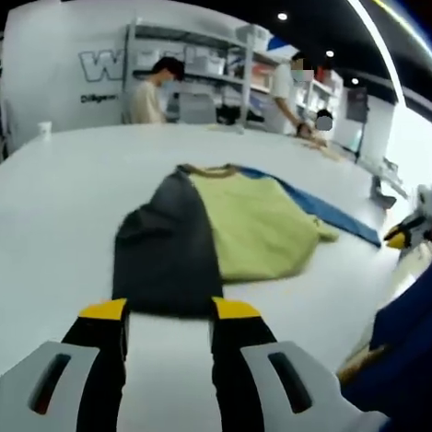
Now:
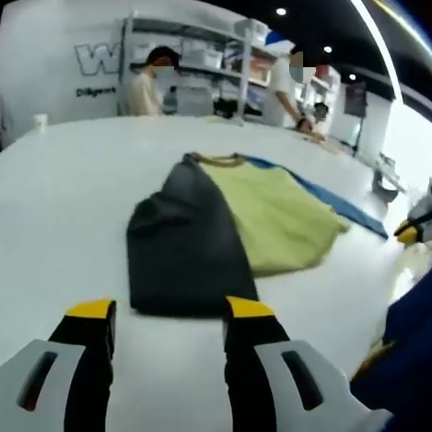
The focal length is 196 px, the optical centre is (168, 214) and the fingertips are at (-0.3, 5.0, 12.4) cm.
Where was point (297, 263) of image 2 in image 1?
[270, 274]
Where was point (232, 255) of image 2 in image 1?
[206, 266]
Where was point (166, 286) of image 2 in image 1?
[145, 291]
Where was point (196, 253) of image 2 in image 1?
[174, 262]
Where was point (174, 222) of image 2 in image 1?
[156, 234]
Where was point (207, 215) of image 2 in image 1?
[188, 227]
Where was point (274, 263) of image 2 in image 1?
[247, 274]
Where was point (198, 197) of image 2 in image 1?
[182, 209]
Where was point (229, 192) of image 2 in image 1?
[212, 205]
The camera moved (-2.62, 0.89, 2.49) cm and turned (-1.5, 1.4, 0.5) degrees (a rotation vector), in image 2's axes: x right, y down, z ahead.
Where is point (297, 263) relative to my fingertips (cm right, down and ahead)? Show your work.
Match in image 1: (270, 274)
Lens distortion: too large to triangulate
Depth ≈ 18.4 cm
Right of the camera ≈ 14.6 cm
Down from the camera ≈ 5.6 cm
From the fingertips = (right, down, depth) - fingertips = (14.6, 5.6, 18.4) - (-0.3, 5.0, 12.4) = (14.9, 0.6, 6.0) cm
If I closed now, would that point be between the fingertips? no
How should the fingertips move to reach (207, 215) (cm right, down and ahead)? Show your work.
Match in image 1: (188, 227)
Lens distortion: small
Corrected for the turn = (188, 227) rotated by (1.5, -1.4, -0.5) degrees = (183, 222)
Shift in x = 183 - 207 = -24 px
Pixels from centre = 183 - 168 = 15 px
Depth = (focal length * move right - pixels from centre * move ahead) / shift = (196 * (-2.62) - 15 * 2.49) / (-24) = (-513.52 - 37.35) / (-24) = -550.87 / (-24) = 23.0 cm
Right of the camera = (x - centre x) * depth / focal length = (207 - 168) * 23.0 / 196 = 4.6 cm
Down from the camera = (y - centre y) * depth / focal length = (215 - 214) * 23.0 / 196 = 0.1 cm
From the fingertips = (right, down, depth) - fingertips = (4.6, 0.1, 23.0) - (-0.3, 5.0, 12.4) = (4.9, -4.9, 10.6) cm
If I closed now, would that point be between the fingertips? no
